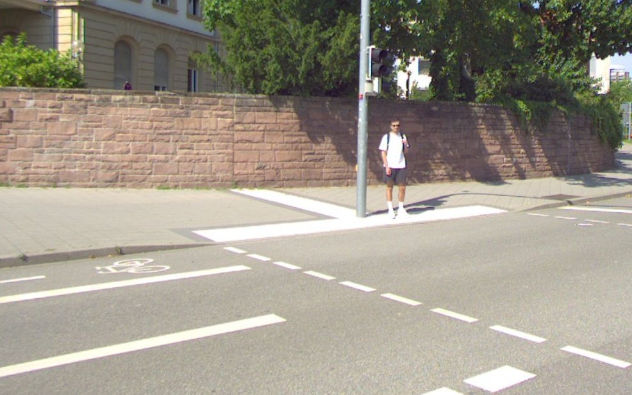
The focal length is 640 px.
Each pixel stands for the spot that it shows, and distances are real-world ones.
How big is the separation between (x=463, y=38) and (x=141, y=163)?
982 centimetres

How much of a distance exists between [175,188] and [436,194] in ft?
21.1

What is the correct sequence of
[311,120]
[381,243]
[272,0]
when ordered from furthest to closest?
[311,120], [272,0], [381,243]

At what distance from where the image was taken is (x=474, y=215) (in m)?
12.8

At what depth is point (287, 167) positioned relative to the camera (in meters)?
16.6

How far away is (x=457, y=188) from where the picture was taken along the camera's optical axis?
17.0 metres

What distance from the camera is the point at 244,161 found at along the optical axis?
1628 centimetres

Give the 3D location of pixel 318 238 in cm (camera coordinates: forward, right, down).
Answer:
(983, 6, 60)

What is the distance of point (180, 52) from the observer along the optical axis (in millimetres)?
33880

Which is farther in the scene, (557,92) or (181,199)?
(557,92)

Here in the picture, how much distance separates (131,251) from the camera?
880 centimetres

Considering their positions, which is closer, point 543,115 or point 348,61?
point 348,61

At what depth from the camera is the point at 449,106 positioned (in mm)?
18416

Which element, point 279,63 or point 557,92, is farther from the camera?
point 557,92

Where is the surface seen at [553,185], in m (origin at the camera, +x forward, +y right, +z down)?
(18.31, 7.03, -0.32)

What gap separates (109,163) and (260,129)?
3.65 m

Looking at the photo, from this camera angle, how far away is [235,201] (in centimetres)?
1375

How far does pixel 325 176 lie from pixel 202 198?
4063 millimetres

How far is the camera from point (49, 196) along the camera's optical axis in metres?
13.6

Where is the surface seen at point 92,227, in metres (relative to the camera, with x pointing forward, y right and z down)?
(10.07, -3.37, 0.41)

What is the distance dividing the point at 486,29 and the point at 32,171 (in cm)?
1347

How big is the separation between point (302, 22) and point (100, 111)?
205 inches

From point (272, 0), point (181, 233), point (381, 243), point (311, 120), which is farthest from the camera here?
point (311, 120)
